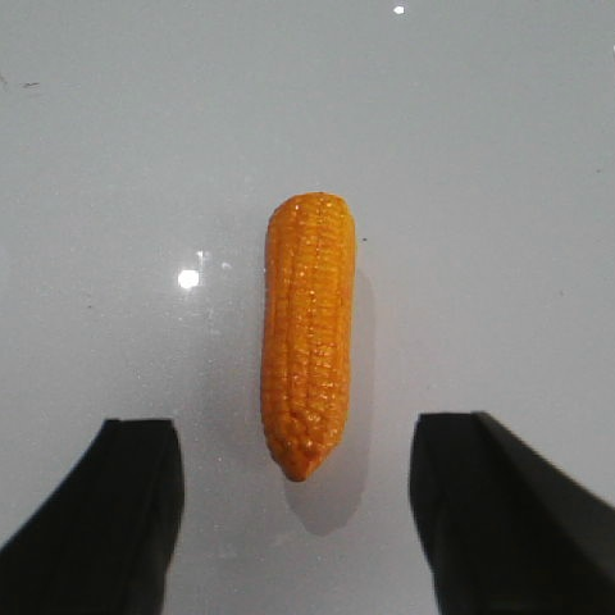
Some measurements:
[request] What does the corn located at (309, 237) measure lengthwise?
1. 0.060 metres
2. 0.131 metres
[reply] 2
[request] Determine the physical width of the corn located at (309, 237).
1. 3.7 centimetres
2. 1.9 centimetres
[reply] 1
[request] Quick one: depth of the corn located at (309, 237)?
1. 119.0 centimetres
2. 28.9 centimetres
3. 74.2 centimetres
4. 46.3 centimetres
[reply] 2
